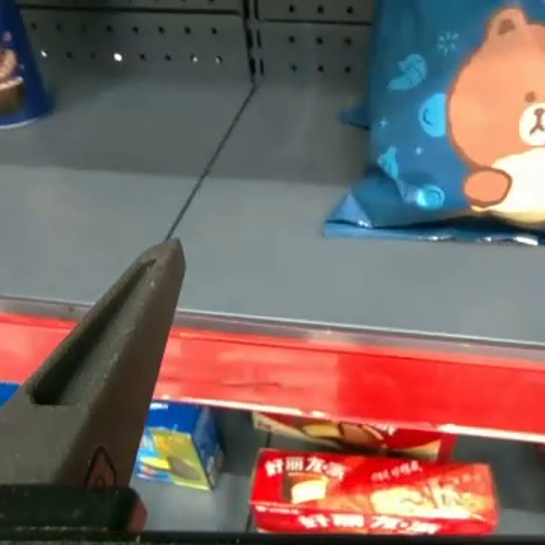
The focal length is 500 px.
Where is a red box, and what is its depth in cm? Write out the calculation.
Position in the image: (323, 492)
Edges: (253, 490), (495, 494)
Apparent span = √((495 - 253)² + (494 - 490)²) = 242 px
Physical span ≈ 24.1 cm
Depth = focal length × physical span / apparent span = 500 × 24.1 / 242 = 49.8 cm
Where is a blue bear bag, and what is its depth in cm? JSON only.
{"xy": [524, 112], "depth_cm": 26.3}
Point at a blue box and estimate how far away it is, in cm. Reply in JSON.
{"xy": [180, 451], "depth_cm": 54.2}
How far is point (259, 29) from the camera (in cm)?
44.8
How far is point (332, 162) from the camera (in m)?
0.36
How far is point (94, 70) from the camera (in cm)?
48.3
